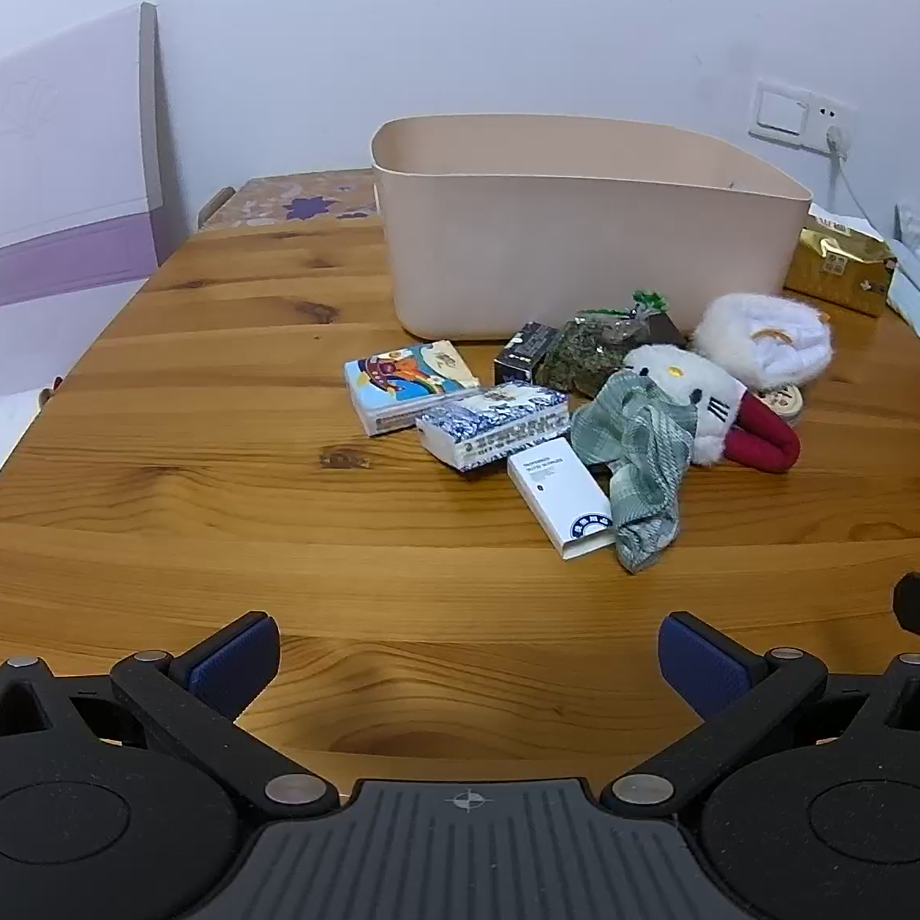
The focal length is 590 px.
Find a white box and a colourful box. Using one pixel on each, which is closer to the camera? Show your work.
White box: pixel (557, 498), depth ≈ 26.3 cm
Colourful box: pixel (410, 382), depth ≈ 31.3 cm
Depths: 26.3 < 31.3
Closer to the camera: white box
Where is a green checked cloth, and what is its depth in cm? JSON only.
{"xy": [639, 456], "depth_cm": 22.6}
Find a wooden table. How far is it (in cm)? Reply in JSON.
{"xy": [234, 514], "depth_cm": 27.5}
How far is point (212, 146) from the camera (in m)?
0.66
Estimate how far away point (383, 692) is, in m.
0.21
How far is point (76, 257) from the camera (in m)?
0.64
